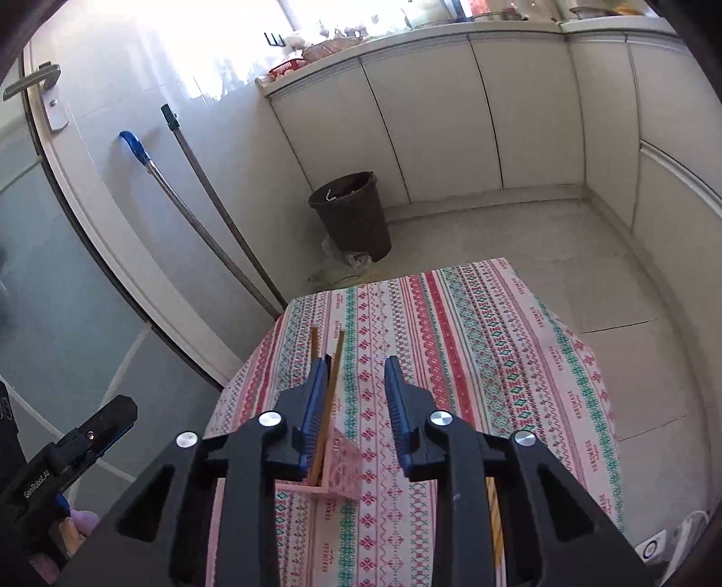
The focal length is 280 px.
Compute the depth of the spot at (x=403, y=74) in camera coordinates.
The spot at (x=403, y=74) sits 29 inches from the camera.
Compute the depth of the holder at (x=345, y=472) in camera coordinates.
The holder at (x=345, y=472) sits 10 inches from the camera.
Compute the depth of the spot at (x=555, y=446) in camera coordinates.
The spot at (x=555, y=446) sits 9 inches from the camera.
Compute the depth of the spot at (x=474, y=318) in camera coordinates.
The spot at (x=474, y=318) sits 15 inches from the camera.
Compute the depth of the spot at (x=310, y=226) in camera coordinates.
The spot at (x=310, y=226) sits 44 inches from the camera.
